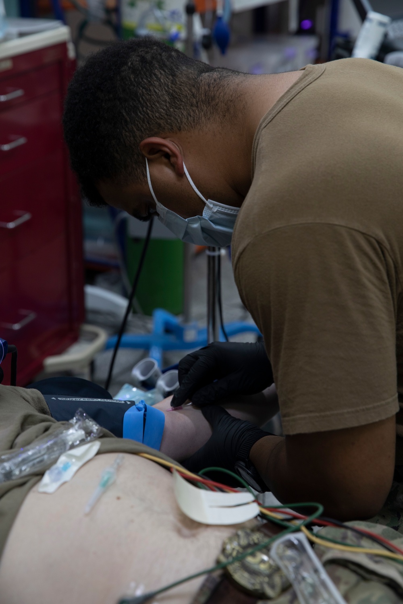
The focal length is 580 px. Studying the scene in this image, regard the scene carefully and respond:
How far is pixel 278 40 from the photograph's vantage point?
11.8 ft

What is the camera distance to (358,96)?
0.85 m

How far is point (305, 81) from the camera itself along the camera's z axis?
0.89 m

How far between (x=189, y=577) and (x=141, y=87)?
0.73 meters

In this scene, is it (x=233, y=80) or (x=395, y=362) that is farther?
(x=233, y=80)

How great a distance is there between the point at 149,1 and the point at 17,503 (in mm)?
2178

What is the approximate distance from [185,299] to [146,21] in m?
1.13

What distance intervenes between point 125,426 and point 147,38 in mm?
701

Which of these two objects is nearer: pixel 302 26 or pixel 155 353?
pixel 155 353

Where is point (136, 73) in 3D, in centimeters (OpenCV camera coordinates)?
(-11, -38, 96)

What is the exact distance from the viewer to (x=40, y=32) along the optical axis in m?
1.92

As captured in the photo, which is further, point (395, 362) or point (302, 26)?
point (302, 26)

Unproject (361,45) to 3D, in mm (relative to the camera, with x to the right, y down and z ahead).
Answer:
(596, -958, 2180)

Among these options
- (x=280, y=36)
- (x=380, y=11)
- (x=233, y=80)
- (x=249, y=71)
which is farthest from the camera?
(x=280, y=36)

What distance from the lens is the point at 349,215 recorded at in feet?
2.40

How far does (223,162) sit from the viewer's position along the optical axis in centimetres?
97

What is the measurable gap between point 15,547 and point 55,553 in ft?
0.16

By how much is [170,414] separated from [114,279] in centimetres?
211

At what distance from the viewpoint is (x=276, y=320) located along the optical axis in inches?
30.5

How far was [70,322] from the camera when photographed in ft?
7.86

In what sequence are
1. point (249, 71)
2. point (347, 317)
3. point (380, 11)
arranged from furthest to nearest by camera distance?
point (249, 71)
point (380, 11)
point (347, 317)

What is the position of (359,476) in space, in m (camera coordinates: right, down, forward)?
(0.21, 0.23, 0.79)

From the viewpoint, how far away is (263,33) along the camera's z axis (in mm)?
4102
